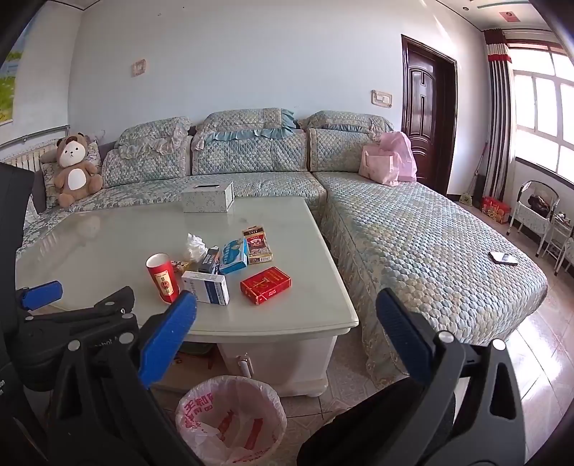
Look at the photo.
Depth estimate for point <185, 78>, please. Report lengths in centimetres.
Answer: 155.1 centimetres
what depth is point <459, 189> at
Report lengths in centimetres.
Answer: 243.6 centimetres
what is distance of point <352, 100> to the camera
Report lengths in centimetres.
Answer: 183.3 centimetres
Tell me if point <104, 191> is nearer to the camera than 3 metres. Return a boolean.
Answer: True
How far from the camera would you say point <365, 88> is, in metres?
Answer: 1.785 metres
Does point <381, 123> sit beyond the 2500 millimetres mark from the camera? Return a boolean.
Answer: False
